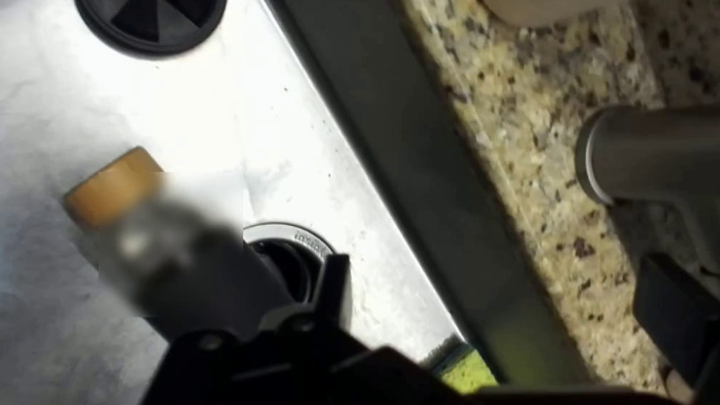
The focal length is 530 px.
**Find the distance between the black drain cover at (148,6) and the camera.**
I'd say 34.7 centimeters.

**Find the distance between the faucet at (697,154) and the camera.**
I'd say 24.6 centimeters.

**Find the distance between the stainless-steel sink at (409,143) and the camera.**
I'd say 35.1 centimeters.

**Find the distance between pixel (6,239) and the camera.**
I'd say 33.8 centimeters.

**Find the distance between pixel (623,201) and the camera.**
I'd say 30.3 centimeters.

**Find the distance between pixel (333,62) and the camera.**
I'd say 37.8 centimeters.

